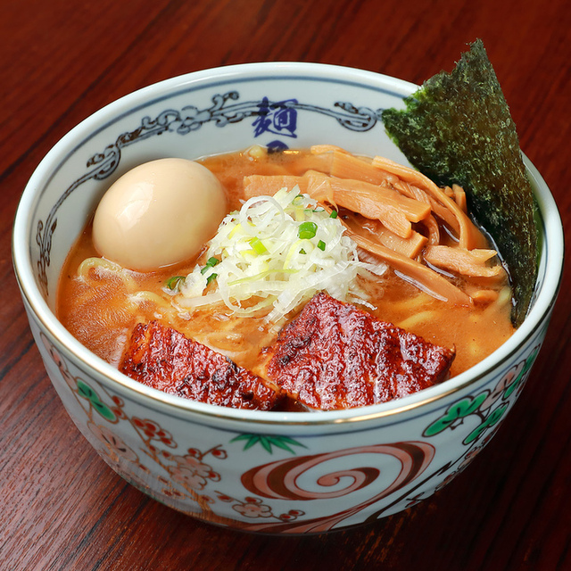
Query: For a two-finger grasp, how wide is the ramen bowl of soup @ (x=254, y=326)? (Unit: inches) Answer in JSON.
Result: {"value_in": 8.1}
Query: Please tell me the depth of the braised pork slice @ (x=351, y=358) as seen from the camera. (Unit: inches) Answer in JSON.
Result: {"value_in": 15.6}
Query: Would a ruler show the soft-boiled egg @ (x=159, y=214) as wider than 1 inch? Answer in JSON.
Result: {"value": true}
